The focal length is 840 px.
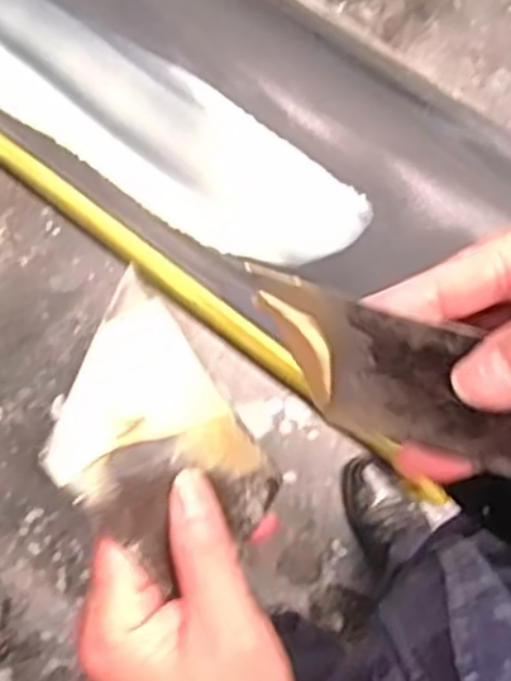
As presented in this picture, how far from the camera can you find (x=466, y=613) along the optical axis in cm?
30.3

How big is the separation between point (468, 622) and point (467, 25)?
130.9 cm

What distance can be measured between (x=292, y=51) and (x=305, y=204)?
7.3cm

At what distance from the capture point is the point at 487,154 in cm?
38.9

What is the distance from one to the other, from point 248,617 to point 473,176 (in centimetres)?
20.9

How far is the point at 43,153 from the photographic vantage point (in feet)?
1.245

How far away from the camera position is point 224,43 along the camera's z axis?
0.378 meters

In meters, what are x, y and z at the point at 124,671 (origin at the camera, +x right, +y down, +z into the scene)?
(-0.045, 0.113, 0.294)

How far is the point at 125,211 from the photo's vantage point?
1.240 feet

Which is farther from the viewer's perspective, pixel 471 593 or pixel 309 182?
pixel 309 182

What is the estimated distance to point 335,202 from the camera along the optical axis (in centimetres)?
37.4

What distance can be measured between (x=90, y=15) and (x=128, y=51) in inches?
1.00

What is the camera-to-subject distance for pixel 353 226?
14.71 inches

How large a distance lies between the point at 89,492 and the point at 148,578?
4.4 centimetres

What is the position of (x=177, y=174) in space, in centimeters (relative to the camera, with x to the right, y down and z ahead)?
(-3.5, -7.5, 37.6)

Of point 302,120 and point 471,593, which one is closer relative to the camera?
point 471,593

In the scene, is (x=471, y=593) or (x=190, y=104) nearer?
(x=471, y=593)

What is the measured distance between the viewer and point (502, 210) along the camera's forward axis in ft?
1.231

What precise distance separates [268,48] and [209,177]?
0.066 meters

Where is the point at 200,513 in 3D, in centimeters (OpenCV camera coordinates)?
(-2.1, 6.4, 31.8)

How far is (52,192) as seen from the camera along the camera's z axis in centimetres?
38.3
